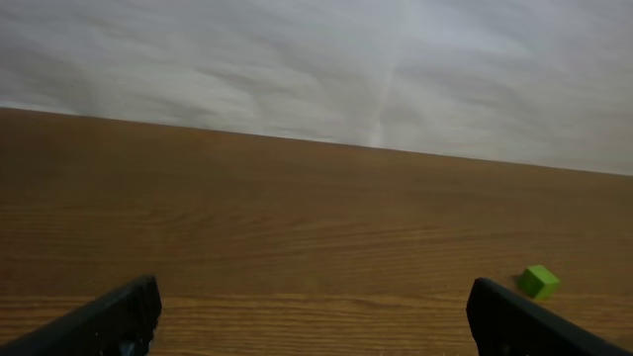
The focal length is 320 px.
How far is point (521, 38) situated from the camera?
60.1 centimetres

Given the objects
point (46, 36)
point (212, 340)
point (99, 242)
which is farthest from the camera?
point (46, 36)

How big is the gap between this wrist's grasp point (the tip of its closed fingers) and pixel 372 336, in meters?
0.23

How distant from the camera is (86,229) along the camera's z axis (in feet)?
1.11

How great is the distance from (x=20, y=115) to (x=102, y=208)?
31.6 cm

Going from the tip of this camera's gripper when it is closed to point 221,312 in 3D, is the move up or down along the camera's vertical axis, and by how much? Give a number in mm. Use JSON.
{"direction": "down", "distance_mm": 83}

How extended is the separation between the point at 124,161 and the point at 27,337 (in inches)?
17.92

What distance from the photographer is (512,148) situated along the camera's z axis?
2.406 ft

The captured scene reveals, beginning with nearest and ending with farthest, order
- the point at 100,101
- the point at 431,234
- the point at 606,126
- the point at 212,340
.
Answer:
the point at 212,340
the point at 431,234
the point at 100,101
the point at 606,126

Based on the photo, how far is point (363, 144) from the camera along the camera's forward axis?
0.68 m

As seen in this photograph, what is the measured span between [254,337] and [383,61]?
0.51 meters

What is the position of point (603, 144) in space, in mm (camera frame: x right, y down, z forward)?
(704, -82, 763)

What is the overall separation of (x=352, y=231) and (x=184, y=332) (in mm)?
230

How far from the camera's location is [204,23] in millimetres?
520

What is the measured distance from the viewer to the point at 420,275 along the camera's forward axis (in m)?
0.37

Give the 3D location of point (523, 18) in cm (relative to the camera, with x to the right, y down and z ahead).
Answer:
(39.0, -29.4, 58.1)

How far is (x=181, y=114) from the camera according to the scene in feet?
1.95

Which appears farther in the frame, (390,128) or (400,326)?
(390,128)

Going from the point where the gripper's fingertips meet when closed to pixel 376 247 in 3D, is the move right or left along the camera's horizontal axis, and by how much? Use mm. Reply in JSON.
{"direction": "right", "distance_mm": 81}

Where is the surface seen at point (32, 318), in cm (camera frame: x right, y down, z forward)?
(-21.7, 10.9, 24.8)

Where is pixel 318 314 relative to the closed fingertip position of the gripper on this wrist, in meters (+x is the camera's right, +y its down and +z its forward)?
(0.008, 0.092, 0.202)

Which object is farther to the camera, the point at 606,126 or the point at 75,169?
the point at 606,126

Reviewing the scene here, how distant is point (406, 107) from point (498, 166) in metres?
0.27

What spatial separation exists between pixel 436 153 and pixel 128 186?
23.73 inches

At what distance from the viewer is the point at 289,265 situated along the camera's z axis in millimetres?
346

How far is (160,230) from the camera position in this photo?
35.5cm

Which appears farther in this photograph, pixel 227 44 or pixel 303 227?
pixel 227 44
